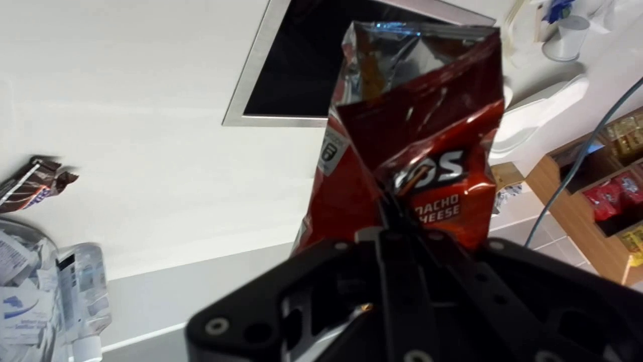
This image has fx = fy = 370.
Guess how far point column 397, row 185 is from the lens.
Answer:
About 150 millimeters.
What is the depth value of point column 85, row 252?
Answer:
About 474 millimeters.
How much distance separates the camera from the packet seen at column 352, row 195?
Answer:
About 156 millimeters.
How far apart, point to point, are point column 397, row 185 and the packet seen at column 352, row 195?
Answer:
About 19 millimeters.
